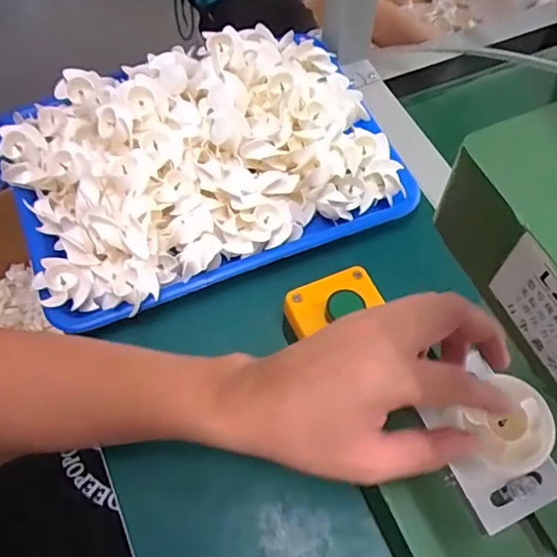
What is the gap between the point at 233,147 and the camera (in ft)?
1.53

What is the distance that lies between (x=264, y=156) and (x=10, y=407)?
0.901 ft

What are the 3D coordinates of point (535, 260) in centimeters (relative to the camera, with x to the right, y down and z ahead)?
(6.8, -0.5, 14.0)

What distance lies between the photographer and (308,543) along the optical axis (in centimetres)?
37.0

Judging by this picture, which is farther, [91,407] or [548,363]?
[91,407]

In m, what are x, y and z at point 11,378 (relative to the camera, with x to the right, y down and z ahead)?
(-0.164, 0.061, 0.332)

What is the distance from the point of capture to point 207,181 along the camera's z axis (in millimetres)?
443

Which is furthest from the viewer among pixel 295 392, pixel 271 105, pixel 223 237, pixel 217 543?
pixel 271 105

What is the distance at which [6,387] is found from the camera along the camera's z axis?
33.0cm

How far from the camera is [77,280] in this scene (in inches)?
16.86

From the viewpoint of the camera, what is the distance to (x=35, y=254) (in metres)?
0.48

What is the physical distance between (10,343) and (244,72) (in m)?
0.30

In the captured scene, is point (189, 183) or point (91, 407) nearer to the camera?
point (91, 407)

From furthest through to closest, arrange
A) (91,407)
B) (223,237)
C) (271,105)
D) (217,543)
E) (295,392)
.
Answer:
(271,105) > (223,237) > (217,543) > (91,407) > (295,392)

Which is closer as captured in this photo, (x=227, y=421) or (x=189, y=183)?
(x=227, y=421)

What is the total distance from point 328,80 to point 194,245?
0.768 ft

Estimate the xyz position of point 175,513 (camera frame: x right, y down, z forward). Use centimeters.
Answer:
(-7.2, 16.3, 37.3)

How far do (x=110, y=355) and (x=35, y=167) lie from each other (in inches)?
8.44

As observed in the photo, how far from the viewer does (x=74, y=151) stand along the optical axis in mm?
458

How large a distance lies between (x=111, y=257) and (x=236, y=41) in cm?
23.7

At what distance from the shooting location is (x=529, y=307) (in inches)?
5.88

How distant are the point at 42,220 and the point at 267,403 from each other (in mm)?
288

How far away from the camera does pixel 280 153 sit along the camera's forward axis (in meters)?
0.47
